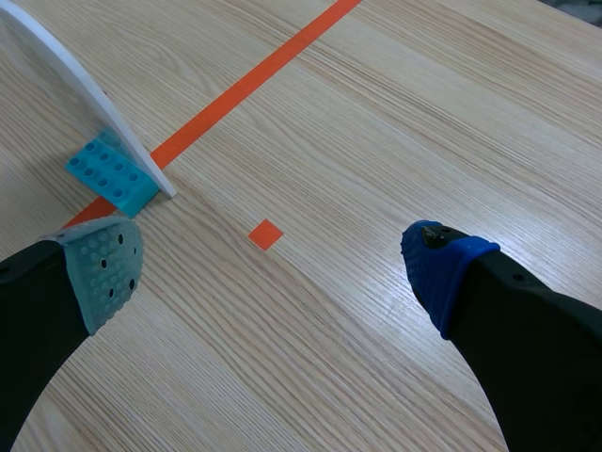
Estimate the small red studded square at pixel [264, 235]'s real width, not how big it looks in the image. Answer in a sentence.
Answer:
I'd say 20 mm.
